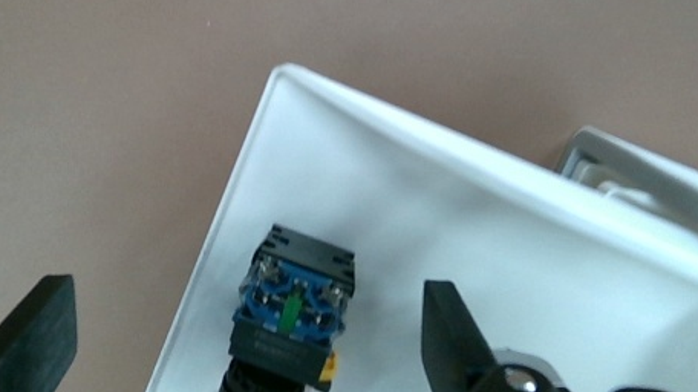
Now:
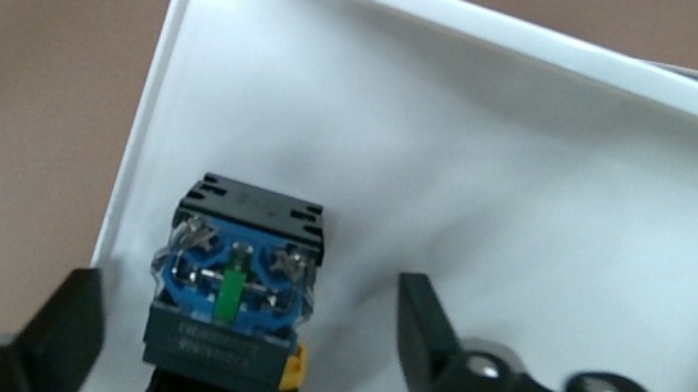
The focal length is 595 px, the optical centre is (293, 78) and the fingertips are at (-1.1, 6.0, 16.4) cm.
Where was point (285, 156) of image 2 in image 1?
[330, 218]
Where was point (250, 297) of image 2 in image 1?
[303, 316]
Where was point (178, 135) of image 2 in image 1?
[255, 198]
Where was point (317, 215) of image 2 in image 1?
[351, 260]
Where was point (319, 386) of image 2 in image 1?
[347, 379]
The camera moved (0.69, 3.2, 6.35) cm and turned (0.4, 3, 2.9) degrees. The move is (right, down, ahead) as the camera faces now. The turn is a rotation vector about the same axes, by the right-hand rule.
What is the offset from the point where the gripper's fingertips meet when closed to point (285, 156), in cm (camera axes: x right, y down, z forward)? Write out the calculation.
In image 1: (330, 218)
Lens distortion: small
Without the rotation = (330, 218) rotated by (-0.4, -3, -2.9) degrees = (306, 221)
Shift in y = 221 - 156 = 65 px
Pixels from centre = 221 - 78 = 143 px
Depth = (focal length * move down - pixels from centre * move ahead) / shift = (595 * 3.2 - 143 * 6.35) / 65 = (1904 - 908.05) / 65 = 995.95 / 65 = 15.3 cm
Right of the camera = (x - centre x) * depth / focal length = (285 - 293) * 15.3 / 595 = -0.2 cm
Down from the camera = (y - centre y) * depth / focal length = (156 - 78) * 15.3 / 595 = 2.0 cm
Offset = (right, down, depth) - fingertips = (-0.2, 2.0, 15.3) - (-1.1, 6.0, 16.4) = (0.9, -4.0, -1.1) cm
Between the fingers? no
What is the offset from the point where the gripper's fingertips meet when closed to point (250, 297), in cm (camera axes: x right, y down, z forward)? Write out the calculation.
In image 1: (303, 316)
Lens distortion: small
Without the rotation = (303, 316) rotated by (-0.4, -3, -2.9) degrees = (284, 321)
Shift in x = 284 - 250 = 34 px
Pixels from centre = 284 - 293 = -9 px
Depth = (focal length * move right - pixels from centre * move ahead) / shift = (595 * 0.69 - (-9) * 6.35) / 34 = (410.55 - (-57.15)) / 34 = 467.7 / 34 = 13.8 cm
Right of the camera = (x - centre x) * depth / focal length = (250 - 293) * 13.8 / 595 = -1.0 cm
Down from the camera = (y - centre y) * depth / focal length = (297 - 78) * 13.8 / 595 = 5.1 cm
Offset = (right, down, depth) - fingertips = (-1.0, 5.1, 13.8) - (-1.1, 6.0, 16.4) = (0.1, -0.9, -2.6) cm
Between the fingers? maybe
